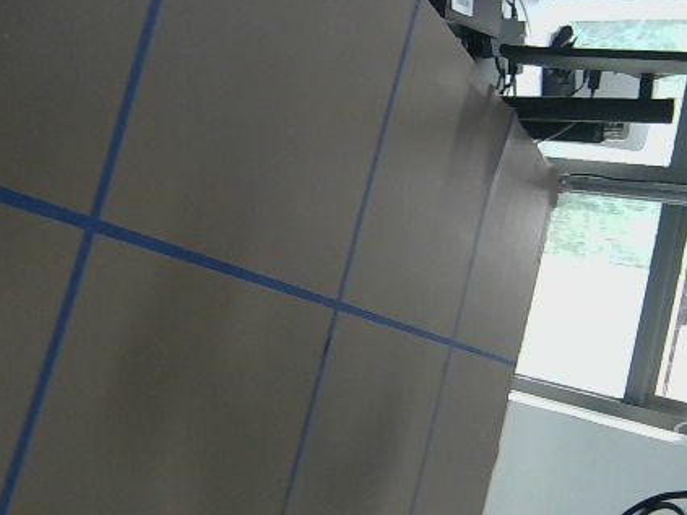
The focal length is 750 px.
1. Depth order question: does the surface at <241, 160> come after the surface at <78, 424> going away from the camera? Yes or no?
Yes
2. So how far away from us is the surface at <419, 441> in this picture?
Approx. 110.4cm
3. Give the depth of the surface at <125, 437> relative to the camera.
Approx. 59.3cm
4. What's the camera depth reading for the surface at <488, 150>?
Approx. 116.9cm
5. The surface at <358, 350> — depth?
Approx. 90.7cm
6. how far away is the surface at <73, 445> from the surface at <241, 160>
Approx. 27.6cm
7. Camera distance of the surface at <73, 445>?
Approx. 55.0cm
